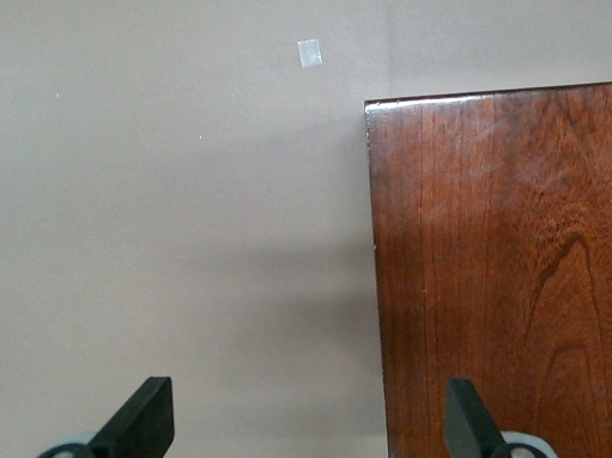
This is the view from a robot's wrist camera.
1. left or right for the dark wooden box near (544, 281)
Right
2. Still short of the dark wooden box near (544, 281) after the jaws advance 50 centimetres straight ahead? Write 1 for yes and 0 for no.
0
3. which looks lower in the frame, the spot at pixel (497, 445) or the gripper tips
The spot at pixel (497, 445)
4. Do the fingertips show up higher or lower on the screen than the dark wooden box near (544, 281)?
Lower
